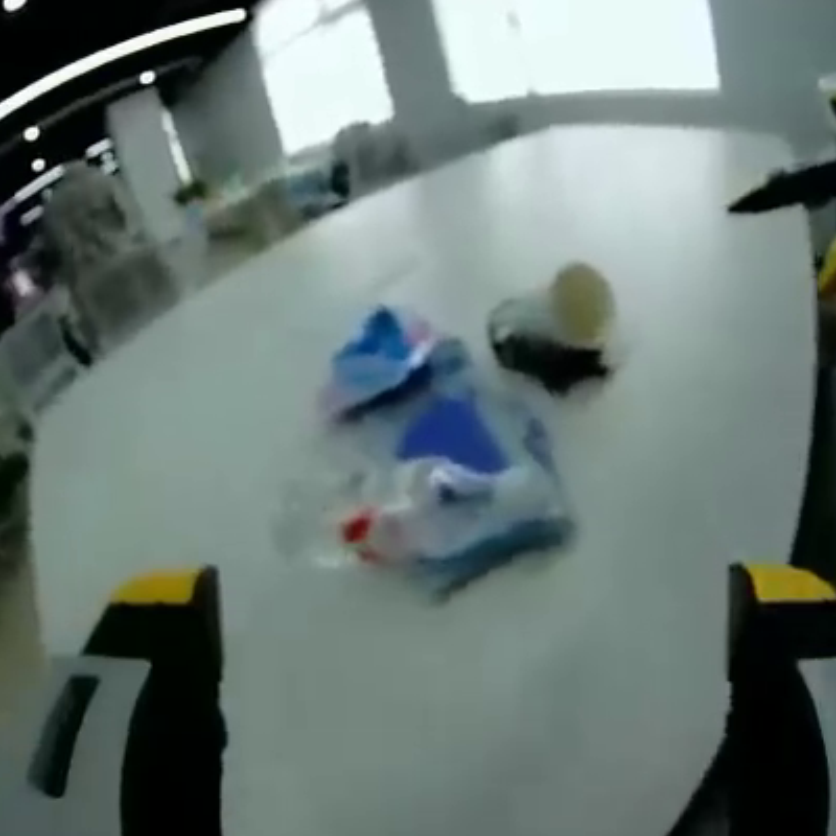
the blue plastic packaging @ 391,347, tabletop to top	6.3 cm
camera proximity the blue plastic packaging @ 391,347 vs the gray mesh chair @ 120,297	the blue plastic packaging
